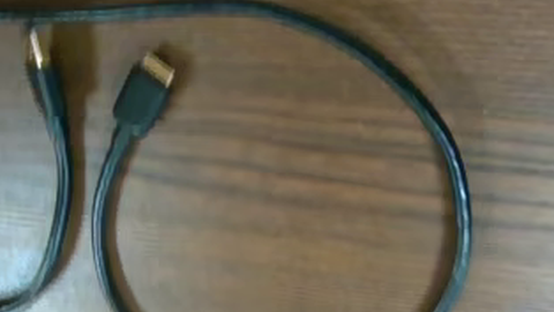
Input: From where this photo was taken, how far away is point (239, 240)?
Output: The camera is 8.4 inches from point (239, 240).
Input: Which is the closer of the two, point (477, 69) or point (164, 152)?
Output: Point (477, 69) is nearer.
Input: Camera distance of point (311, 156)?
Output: It's roughly 7.7 inches from the lens.
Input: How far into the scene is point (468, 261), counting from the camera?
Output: Approximately 7.7 inches.
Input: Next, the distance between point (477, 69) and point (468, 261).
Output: About 2.6 inches.
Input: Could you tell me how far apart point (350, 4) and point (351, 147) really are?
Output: approx 1.8 inches
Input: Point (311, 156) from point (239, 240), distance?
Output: Estimated: 1.7 inches.
